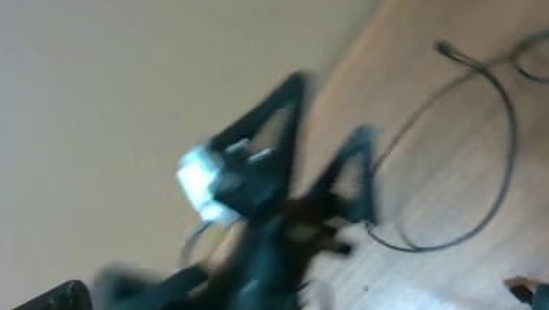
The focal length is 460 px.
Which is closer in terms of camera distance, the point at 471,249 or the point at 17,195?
the point at 471,249

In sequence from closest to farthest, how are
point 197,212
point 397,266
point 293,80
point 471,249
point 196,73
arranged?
1. point 293,80
2. point 471,249
3. point 397,266
4. point 196,73
5. point 197,212

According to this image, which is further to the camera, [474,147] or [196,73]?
[196,73]

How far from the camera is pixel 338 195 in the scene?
1.190 ft

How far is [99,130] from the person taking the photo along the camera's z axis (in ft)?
2.044

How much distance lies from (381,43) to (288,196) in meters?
0.364

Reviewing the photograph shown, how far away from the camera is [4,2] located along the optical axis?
47.2cm

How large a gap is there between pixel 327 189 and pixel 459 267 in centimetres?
17.7

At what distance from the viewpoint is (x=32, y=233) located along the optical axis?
0.732 metres

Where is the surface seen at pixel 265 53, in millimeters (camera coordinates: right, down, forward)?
(-10, -133, 606)

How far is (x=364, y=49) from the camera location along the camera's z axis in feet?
1.956

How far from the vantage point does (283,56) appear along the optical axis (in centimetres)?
61.7

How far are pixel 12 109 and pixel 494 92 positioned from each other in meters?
0.534

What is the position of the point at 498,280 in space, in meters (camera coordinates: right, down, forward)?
(0.203, 0.114, 0.405)

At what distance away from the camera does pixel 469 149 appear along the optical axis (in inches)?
17.48

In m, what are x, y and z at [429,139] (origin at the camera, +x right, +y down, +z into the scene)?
(0.169, -0.017, 0.488)

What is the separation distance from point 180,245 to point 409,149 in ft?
1.668

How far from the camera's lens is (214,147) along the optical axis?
29.2 cm

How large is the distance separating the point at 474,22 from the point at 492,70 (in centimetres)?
6.0

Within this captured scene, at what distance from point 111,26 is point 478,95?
0.398m

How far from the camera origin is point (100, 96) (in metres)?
0.584

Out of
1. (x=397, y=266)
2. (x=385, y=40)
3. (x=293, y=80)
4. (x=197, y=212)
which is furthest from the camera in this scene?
(x=197, y=212)

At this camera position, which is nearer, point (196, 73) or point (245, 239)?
point (245, 239)
